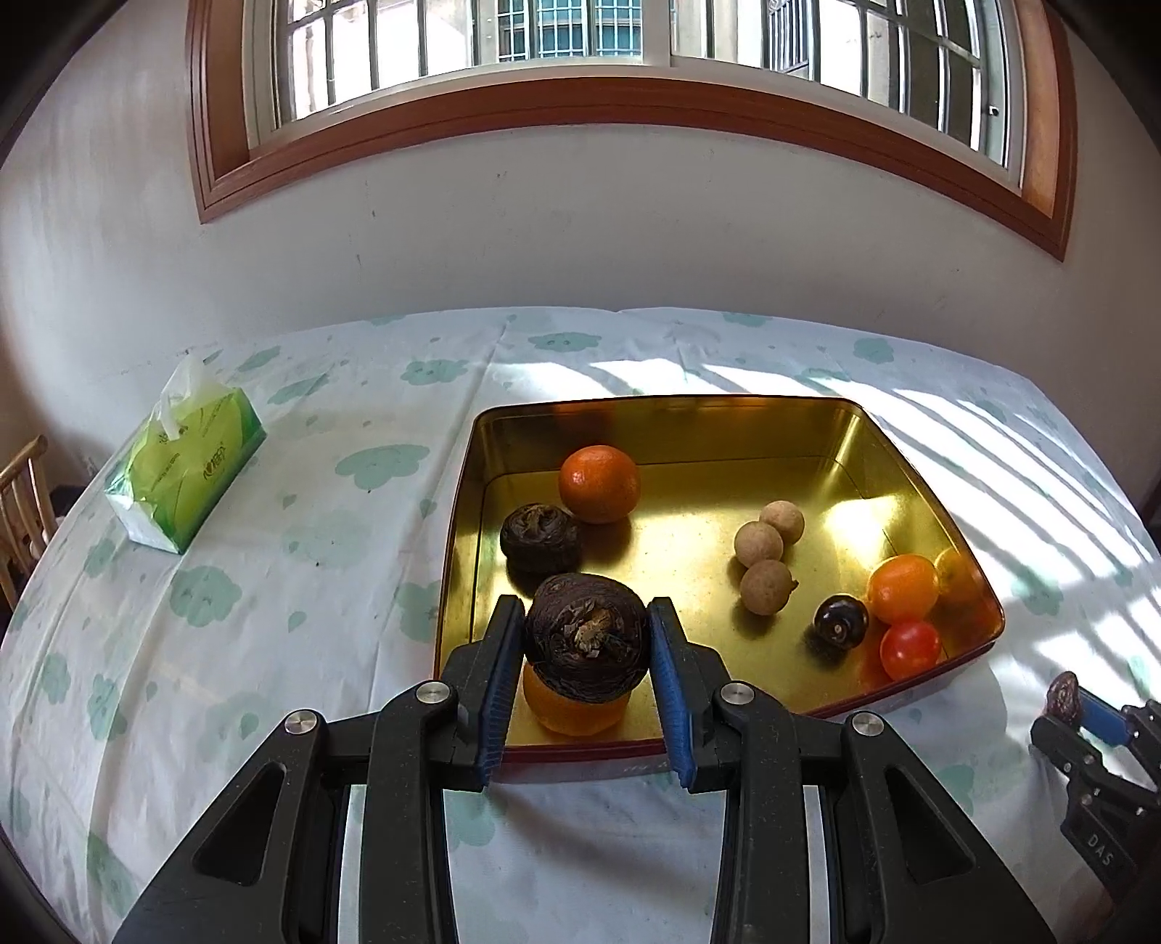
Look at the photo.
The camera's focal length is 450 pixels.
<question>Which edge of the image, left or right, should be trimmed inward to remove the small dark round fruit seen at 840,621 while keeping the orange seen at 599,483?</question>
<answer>Right</answer>
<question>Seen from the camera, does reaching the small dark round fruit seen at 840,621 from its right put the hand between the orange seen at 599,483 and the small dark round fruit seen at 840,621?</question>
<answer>No</answer>
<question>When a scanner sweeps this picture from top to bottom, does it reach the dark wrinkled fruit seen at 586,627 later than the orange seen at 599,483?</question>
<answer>Yes</answer>
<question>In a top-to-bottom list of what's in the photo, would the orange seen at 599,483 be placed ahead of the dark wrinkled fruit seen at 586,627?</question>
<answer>Yes</answer>
